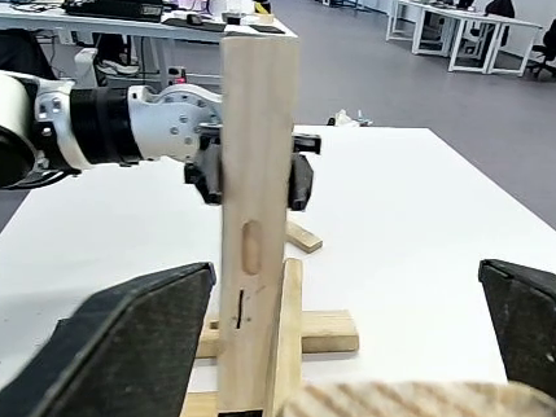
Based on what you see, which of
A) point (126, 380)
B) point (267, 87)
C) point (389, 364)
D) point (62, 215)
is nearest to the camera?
point (126, 380)

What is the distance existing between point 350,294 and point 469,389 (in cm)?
36.4

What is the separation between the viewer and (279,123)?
0.677ft

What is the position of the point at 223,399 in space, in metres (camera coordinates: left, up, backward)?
(0.036, -0.127, -0.257)

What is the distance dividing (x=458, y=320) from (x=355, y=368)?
0.419 ft

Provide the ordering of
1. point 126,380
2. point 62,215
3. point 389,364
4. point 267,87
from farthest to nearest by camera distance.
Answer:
point 62,215 > point 389,364 > point 267,87 > point 126,380

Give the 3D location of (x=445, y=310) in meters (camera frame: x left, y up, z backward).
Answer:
(-0.175, -0.106, -0.384)

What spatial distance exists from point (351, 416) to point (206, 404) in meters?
0.25

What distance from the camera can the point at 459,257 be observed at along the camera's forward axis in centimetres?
46.9

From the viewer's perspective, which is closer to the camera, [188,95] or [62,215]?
[188,95]

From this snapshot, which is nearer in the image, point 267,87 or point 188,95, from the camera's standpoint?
point 267,87

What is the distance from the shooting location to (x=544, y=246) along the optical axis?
1.597 ft

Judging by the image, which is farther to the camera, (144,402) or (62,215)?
(62,215)

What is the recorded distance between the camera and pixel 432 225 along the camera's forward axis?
532mm

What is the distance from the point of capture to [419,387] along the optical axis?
5.5 centimetres

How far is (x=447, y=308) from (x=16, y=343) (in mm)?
397

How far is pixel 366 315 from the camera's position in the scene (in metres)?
0.38

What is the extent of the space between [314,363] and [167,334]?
0.28 metres

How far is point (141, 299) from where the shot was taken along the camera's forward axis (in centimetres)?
7.4

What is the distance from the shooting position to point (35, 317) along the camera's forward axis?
0.38 m

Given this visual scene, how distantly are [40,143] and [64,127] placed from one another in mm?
21

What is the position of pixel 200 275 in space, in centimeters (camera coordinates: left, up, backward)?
(1.8, -1.6, -9.7)

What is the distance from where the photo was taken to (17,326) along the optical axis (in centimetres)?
37.3
